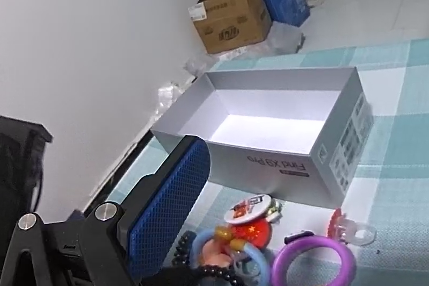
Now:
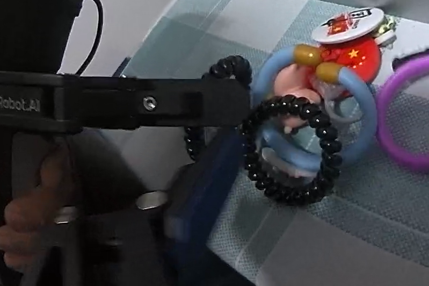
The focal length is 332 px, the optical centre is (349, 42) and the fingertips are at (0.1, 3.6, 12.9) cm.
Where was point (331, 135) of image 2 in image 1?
out of view
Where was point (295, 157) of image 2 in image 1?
out of view
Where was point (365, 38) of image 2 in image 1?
[259, 218]
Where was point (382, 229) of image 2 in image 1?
out of view
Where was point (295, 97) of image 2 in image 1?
[218, 266]
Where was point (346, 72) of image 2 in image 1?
[248, 245]
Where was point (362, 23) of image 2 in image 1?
[256, 208]
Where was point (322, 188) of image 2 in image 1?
out of view
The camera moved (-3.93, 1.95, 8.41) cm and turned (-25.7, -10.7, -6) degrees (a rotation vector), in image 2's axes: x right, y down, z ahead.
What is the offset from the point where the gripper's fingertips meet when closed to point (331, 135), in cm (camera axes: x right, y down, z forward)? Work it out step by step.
Match in image 1: out of view, so can't triangulate
Depth ≈ 12.8 cm
Right of the camera ≈ -0.8 cm
Down from the camera ≈ 3.7 cm
Offset = (right, down, depth) - fingertips = (-0.8, 3.7, 12.8) - (0.1, 3.6, 12.9) = (-0.9, 0.1, -0.1) cm
Between the fingers? yes
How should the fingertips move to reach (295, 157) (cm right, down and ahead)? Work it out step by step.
Match in image 1: out of view, so can't triangulate
Depth ≈ 13.9 cm
Right of the camera ≈ -2.4 cm
Down from the camera ≈ 5.0 cm
Offset = (right, down, depth) - fingertips = (-2.4, 5.0, 13.9) - (0.1, 3.6, 12.9) = (-2.5, 1.4, 1.0) cm
Between the fingers? maybe
